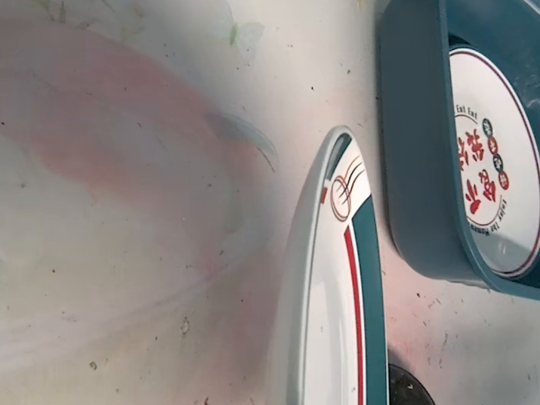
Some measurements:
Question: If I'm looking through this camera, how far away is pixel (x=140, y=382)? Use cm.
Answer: Looks like 24.4 centimeters.

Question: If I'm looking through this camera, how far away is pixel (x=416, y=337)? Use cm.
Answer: Looks like 38.0 centimeters.

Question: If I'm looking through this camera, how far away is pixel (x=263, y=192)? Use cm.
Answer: Looks like 30.8 centimeters.

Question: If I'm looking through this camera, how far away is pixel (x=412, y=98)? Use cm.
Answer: Looks like 35.6 centimeters.

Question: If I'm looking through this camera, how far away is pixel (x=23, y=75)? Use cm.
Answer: Looks like 23.1 centimeters.

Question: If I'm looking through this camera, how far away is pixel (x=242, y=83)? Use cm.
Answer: Looks like 31.1 centimeters.

